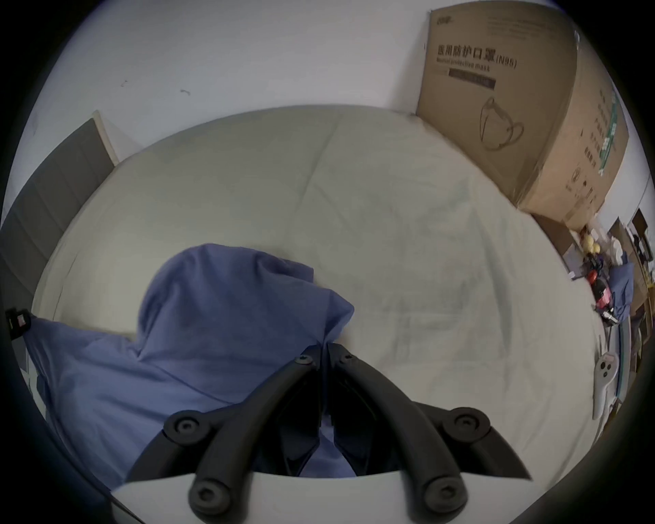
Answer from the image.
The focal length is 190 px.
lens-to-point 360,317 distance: 136 millimetres
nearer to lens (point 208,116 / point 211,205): point 211,205
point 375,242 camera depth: 176 millimetres
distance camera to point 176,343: 113 millimetres
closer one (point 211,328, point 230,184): point 211,328
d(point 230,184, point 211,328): 197 millimetres
